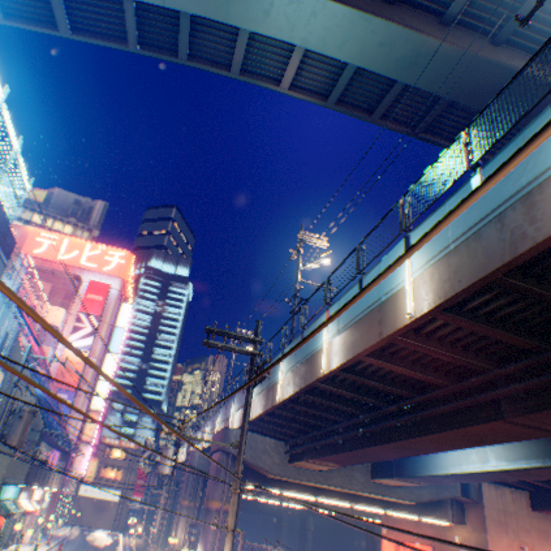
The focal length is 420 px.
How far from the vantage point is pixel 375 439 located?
17047 millimetres

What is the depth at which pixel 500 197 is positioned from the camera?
885 cm

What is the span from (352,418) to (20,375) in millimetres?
17642

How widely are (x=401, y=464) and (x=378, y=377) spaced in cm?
1195

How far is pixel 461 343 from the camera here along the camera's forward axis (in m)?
11.8

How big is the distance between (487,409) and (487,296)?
14.1 feet

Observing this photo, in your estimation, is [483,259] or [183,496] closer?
[483,259]

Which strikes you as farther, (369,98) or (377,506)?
(377,506)

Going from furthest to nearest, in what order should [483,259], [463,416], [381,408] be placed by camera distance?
[381,408]
[463,416]
[483,259]

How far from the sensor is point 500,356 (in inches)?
482

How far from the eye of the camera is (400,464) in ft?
79.0

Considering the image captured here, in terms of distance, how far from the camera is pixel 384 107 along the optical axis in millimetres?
23227

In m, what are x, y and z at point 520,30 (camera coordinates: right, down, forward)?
(10.33, -10.43, 19.87)

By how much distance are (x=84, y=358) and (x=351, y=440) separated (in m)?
18.5

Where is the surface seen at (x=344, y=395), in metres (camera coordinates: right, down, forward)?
(2.59, 4.72, 16.40)

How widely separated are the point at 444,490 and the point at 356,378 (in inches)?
733

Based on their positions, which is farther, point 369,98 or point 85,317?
point 85,317

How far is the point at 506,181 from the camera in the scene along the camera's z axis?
8.84 meters

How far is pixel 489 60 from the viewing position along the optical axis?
19453 millimetres

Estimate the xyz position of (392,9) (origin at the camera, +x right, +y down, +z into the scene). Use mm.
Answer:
(4767, -11083, 18826)

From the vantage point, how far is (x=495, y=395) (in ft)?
38.4

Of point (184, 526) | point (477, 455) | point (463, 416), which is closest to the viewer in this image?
point (463, 416)

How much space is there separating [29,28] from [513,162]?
1031 inches
